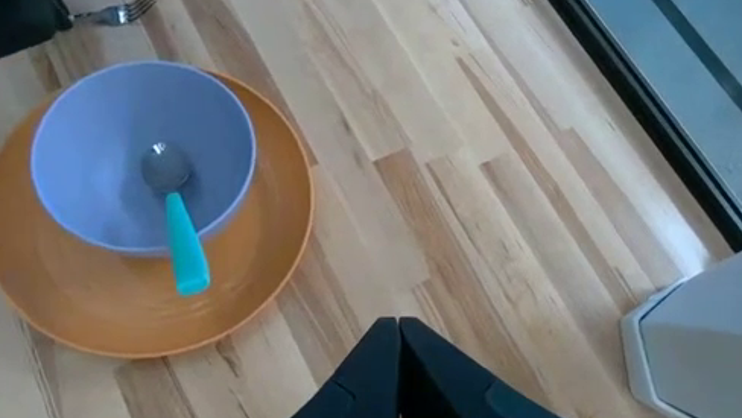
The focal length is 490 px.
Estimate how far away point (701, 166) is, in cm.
48.0
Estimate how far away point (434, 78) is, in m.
0.49
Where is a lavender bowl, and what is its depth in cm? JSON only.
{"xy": [139, 105], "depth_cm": 38.2}
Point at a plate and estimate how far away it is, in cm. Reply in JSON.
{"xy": [95, 297], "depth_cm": 38.1}
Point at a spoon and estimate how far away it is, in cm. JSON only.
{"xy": [166, 167], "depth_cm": 39.9}
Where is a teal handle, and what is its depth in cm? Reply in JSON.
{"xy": [189, 262], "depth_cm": 28.2}
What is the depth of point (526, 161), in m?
0.47
